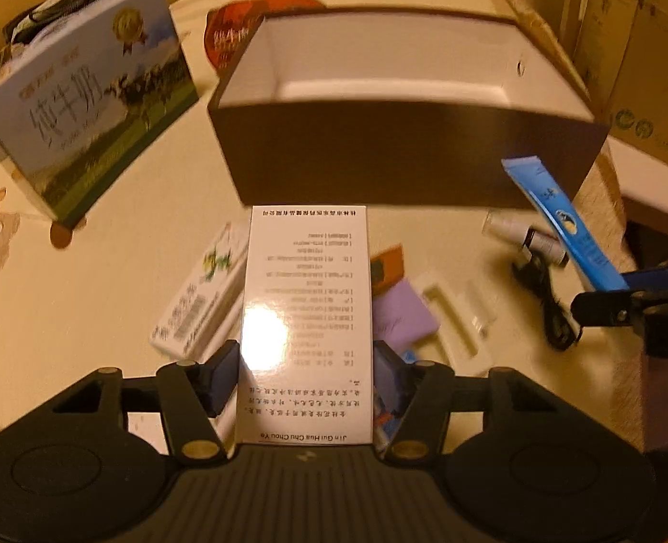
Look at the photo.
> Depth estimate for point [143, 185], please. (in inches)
14.5 inches.
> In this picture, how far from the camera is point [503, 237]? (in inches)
11.8 inches.
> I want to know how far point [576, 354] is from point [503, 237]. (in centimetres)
12.4 centimetres.
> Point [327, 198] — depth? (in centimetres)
32.4 centimetres.
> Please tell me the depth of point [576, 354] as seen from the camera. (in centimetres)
24.5 centimetres.
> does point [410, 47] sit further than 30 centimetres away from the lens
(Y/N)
Y.
